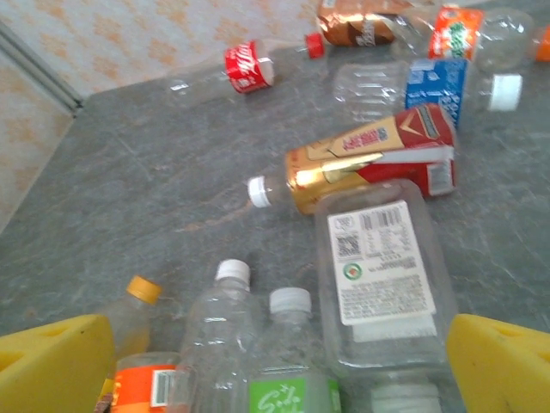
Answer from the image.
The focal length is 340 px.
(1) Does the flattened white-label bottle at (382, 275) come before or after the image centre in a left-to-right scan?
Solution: after
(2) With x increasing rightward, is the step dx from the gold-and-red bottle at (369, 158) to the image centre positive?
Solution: no
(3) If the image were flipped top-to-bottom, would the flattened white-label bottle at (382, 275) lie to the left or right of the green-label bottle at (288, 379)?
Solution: right
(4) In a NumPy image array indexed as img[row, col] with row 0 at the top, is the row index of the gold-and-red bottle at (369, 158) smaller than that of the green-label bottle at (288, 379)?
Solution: yes
